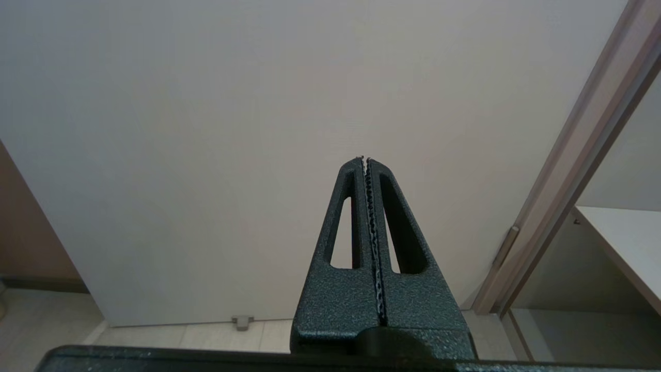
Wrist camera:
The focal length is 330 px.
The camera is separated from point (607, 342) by 83.7 cm.
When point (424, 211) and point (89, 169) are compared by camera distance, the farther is point (424, 211).
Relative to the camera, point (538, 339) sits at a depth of 84.3 cm.
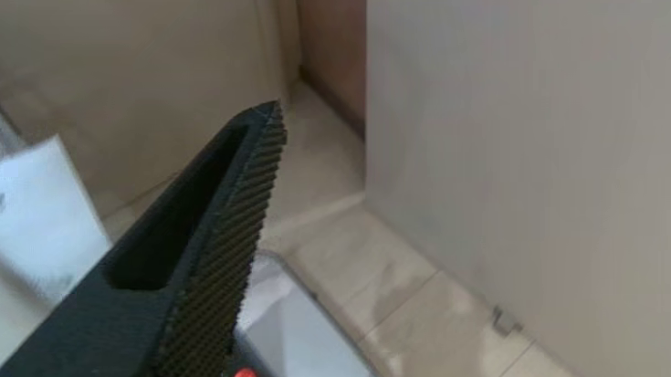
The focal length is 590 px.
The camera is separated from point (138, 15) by 87.2 cm.
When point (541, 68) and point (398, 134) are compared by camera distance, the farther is point (398, 134).
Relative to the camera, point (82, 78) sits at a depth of 87.8 cm.
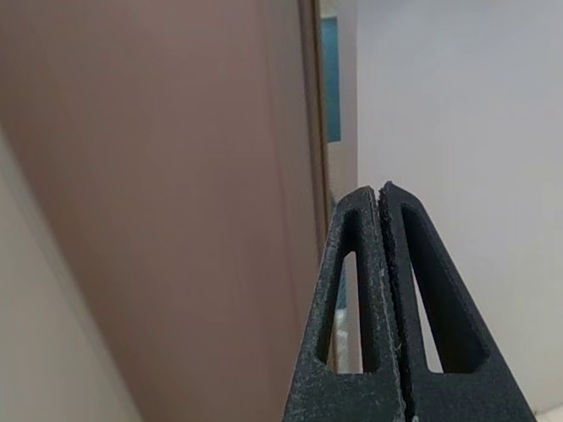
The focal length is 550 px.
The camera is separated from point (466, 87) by 49.8 cm.
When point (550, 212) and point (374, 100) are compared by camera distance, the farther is point (550, 212).
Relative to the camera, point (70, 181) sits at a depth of 60.8 cm.
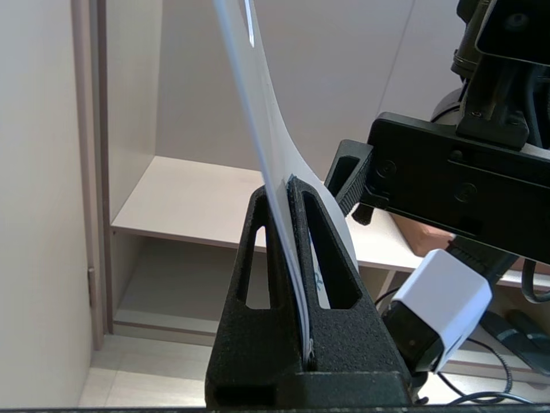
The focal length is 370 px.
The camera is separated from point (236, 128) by 127.0 cm.
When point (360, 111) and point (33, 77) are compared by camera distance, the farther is point (360, 111).
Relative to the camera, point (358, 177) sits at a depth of 19.5 cm.
